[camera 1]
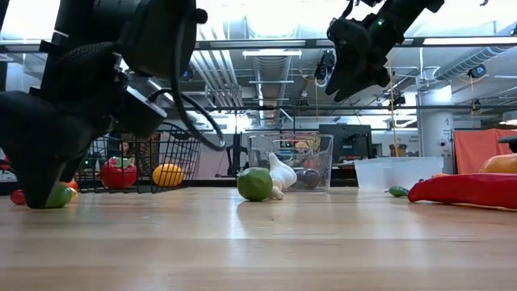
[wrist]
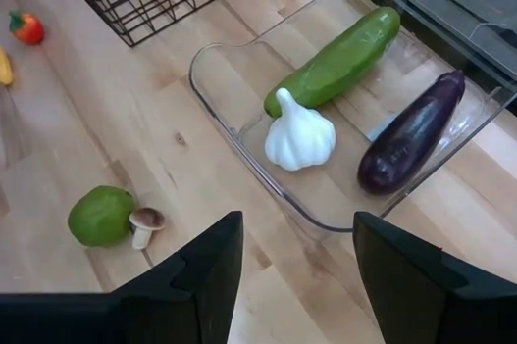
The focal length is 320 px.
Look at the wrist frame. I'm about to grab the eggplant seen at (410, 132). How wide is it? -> 4 cm
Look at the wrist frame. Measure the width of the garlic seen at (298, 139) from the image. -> 6 cm
